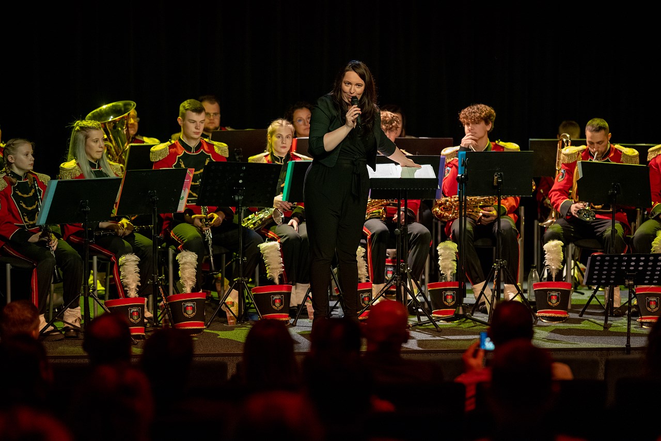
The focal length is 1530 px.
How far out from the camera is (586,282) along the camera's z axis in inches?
372

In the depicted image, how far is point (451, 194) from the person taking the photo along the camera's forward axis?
12.1 meters

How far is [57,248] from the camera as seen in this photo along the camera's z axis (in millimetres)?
10766

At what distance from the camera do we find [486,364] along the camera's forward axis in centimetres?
891

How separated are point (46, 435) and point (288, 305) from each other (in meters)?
7.67

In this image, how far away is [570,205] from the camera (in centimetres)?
1216

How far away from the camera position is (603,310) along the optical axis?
12.2 metres

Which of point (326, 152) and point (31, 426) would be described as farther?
point (326, 152)

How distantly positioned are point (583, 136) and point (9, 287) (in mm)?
8505

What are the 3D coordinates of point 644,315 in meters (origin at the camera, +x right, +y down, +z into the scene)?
(2.19, 0.66, 10.69)

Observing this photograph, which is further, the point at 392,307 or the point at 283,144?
the point at 283,144

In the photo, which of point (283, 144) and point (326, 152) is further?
point (283, 144)

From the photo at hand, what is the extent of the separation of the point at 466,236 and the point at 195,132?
2.29m

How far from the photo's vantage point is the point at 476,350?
556cm

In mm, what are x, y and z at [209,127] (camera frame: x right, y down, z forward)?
(-1145, -874, 14477)

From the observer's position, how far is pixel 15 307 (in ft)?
22.5

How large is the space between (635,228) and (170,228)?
4.70m

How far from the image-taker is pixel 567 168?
41.2ft

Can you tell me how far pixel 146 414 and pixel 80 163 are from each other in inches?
301

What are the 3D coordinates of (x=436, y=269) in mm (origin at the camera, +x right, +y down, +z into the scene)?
(1013, 464, 14625)

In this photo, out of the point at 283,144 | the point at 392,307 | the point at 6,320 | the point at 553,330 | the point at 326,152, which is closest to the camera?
the point at 392,307

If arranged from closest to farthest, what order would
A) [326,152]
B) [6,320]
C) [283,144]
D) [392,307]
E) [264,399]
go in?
[264,399], [392,307], [6,320], [326,152], [283,144]

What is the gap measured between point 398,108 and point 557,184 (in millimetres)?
3035
